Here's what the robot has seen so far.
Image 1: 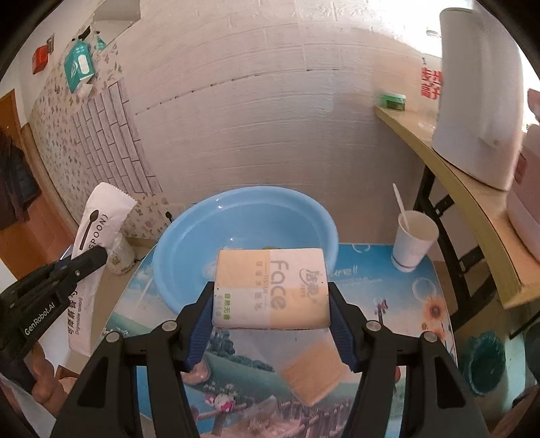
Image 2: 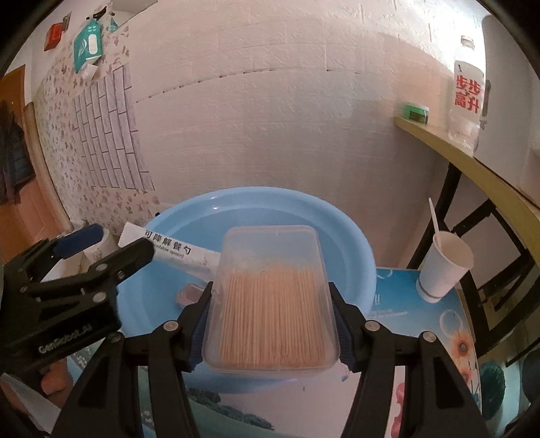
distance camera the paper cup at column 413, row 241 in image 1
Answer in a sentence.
The paper cup at column 413, row 241 in image 1 sits 24.6 cm from the camera.
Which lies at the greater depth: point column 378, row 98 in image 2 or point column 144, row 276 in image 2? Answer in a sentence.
Checking point column 378, row 98 in image 2 against point column 144, row 276 in image 2, the farther from the camera turns out to be point column 378, row 98 in image 2.
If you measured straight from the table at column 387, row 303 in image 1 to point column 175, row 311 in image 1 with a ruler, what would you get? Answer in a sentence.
Point column 175, row 311 in image 1 lies at a distance from the table at column 387, row 303 in image 1 of about 28.7 cm.
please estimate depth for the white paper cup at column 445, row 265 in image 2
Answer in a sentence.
The white paper cup at column 445, row 265 in image 2 appears at a camera distance of 18.1 cm.
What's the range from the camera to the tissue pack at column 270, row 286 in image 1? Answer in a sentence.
The tissue pack at column 270, row 286 in image 1 appears at a camera distance of 10.7 cm.
